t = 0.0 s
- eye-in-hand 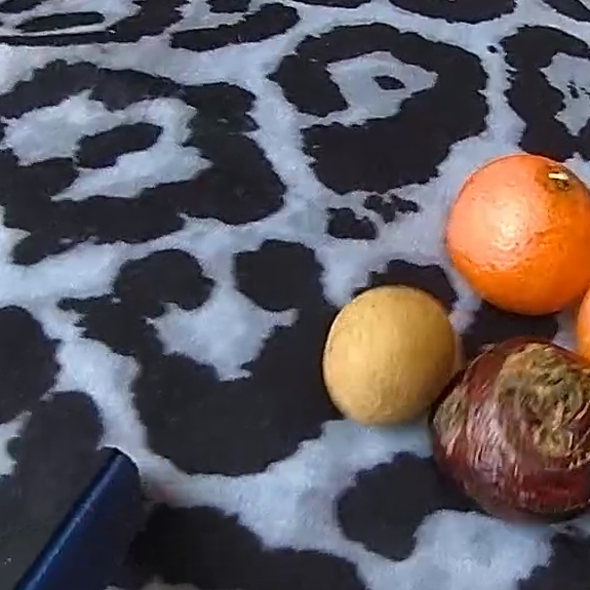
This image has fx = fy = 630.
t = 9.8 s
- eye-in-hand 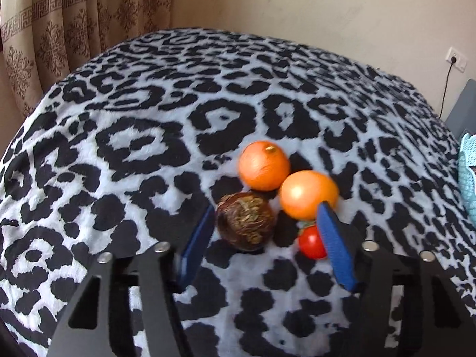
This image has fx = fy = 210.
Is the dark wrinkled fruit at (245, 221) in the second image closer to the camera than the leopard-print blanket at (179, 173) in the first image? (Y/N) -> Y.
